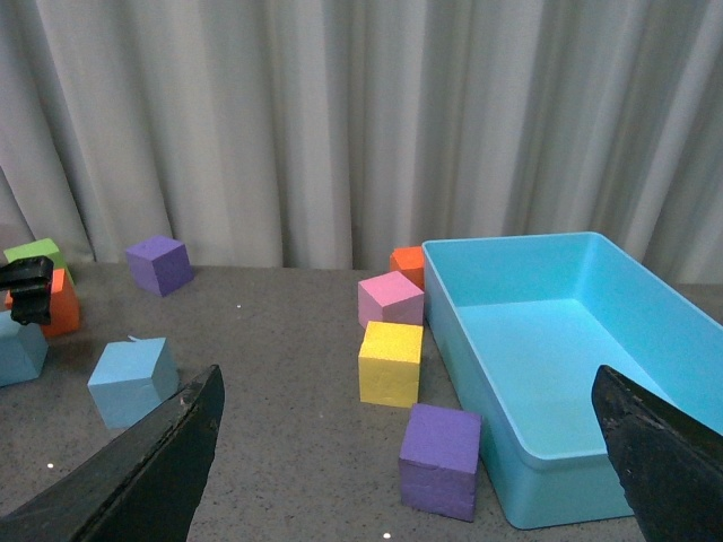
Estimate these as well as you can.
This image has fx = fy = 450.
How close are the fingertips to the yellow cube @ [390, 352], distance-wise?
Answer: 32.8 cm
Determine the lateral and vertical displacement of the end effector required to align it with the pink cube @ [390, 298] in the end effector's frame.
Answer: Right: 2.3 cm, down: 20.8 cm
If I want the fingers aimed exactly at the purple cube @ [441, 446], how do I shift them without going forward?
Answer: Right: 5.1 cm, down: 21.2 cm
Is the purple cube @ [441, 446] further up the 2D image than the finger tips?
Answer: No
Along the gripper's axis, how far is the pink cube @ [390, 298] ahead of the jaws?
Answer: 35.4 cm
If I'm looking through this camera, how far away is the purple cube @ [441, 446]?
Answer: 33.9 cm
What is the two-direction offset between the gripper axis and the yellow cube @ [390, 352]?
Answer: Right: 1.8 cm, down: 20.5 cm
